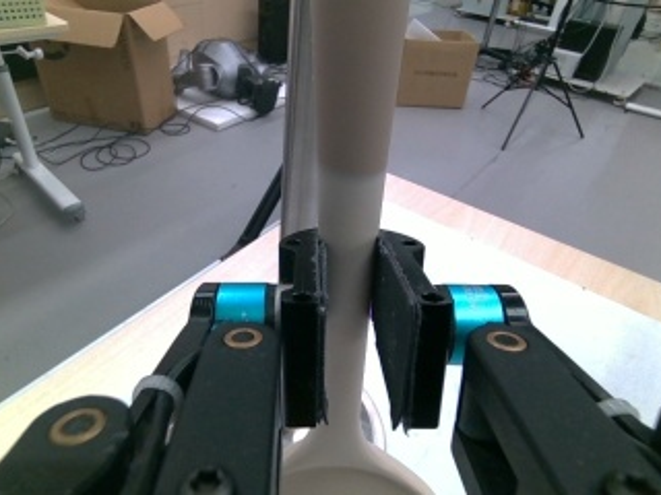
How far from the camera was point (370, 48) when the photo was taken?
78 millimetres

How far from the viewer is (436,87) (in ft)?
8.415

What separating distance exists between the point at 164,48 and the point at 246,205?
925 mm

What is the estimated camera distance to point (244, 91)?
7.557ft

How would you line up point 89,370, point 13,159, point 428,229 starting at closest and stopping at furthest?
1. point 89,370
2. point 428,229
3. point 13,159

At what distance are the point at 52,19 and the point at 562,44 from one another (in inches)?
118.73

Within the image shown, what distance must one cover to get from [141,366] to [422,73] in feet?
8.153

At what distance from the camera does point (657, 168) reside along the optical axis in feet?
7.461

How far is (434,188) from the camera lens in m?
1.912

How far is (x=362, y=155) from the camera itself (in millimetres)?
89

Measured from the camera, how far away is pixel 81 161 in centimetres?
180.0

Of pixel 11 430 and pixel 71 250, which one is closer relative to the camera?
pixel 11 430

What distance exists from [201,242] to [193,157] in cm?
59.6

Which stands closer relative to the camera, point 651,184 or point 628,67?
point 651,184

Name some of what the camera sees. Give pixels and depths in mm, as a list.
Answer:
- handle (358, 124): 85 mm

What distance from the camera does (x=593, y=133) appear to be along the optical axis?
2.553 meters

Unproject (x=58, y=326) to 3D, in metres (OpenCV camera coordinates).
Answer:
(-0.729, 0.213, 1.156)

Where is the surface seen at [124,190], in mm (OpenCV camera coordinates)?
(-790, -218, 1675)
